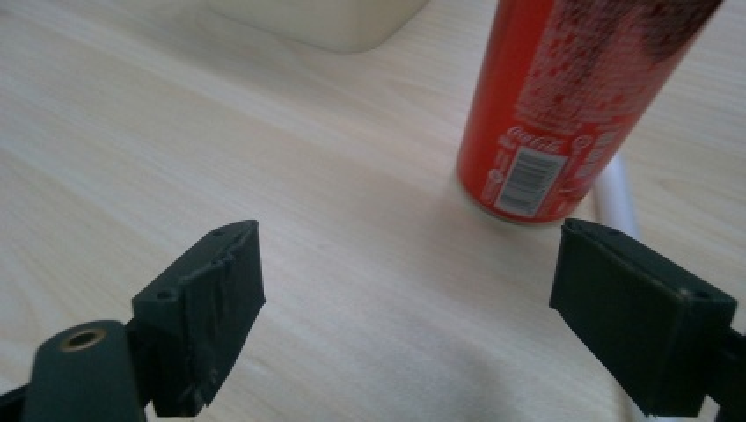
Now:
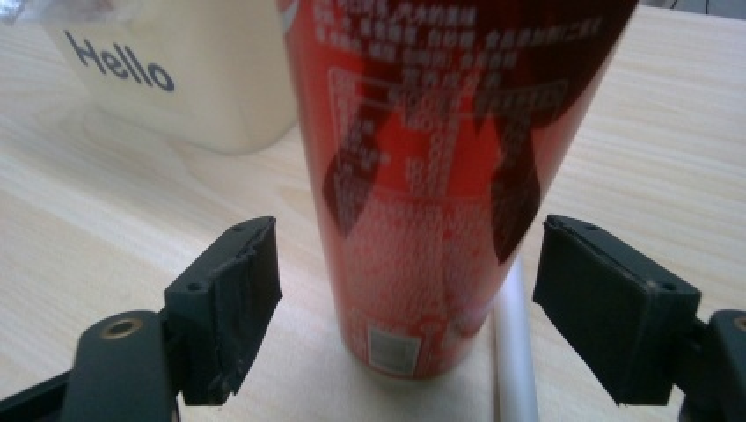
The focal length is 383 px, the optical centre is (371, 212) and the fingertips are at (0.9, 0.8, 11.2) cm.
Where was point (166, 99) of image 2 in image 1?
out of view
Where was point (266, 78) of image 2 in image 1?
out of view
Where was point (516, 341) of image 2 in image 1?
[620, 205]
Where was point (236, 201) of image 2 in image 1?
[349, 88]
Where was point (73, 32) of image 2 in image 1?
out of view
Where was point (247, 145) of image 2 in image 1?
[356, 44]
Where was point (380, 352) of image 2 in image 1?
[517, 183]
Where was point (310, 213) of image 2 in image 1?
[419, 100]
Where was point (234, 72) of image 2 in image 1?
out of view
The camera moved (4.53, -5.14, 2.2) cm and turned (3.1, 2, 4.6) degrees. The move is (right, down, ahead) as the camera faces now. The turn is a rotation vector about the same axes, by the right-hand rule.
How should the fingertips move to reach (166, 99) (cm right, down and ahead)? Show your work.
Match in image 1: out of view, so can't triangulate
Estimated depth ≈ 20.3 cm
Right of the camera = (x - centre x) × depth / focal length = (166 - 371) × 20.3 / 383 = -10.9 cm
Down from the camera = (y - centre y) × depth / focal length = (99 - 212) × 20.3 / 383 = -6.0 cm
From the fingertips = (right, down, depth) - fingertips = (-10.9, -6.0, 20.3) - (0.9, 0.8, 11.2) = (-11.8, -6.8, 9.1) cm
Between the fingers? no
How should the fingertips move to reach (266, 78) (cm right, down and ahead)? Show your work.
Match in image 1: out of view, so can't triangulate
Estimated depth ≈ 20.0 cm
Right of the camera = (x - centre x) × depth / focal length = (266 - 371) × 20.0 / 383 = -5.5 cm
Down from the camera = (y - centre y) × depth / focal length = (78 - 212) × 20.0 / 383 = -7.0 cm
From the fingertips = (right, down, depth) - fingertips = (-5.5, -7.0, 20.0) - (0.9, 0.8, 11.2) = (-6.4, -7.8, 8.8) cm
Between the fingers? no
